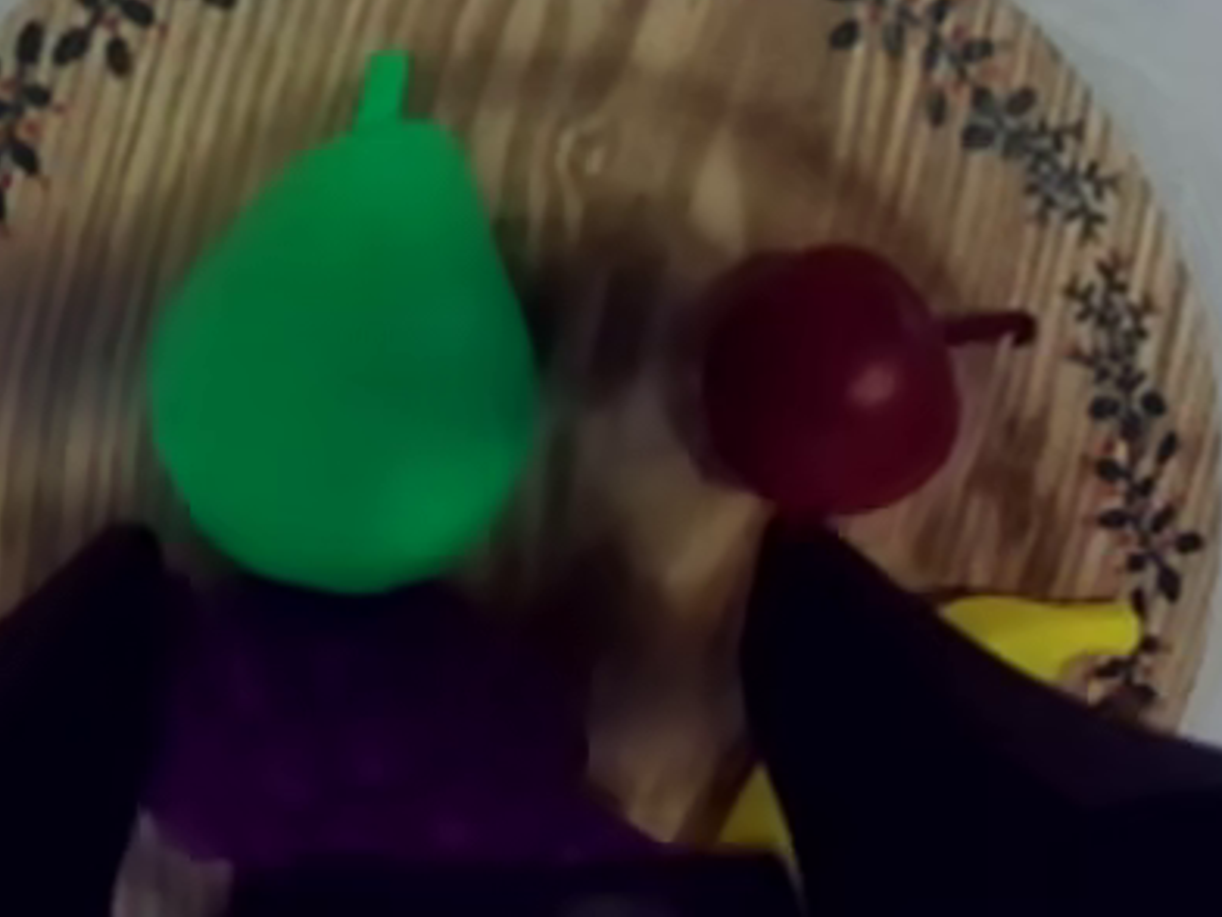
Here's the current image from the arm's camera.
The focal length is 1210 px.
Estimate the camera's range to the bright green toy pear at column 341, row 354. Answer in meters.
Approximately 0.192 meters.
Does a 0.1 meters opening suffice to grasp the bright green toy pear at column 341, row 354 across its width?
yes
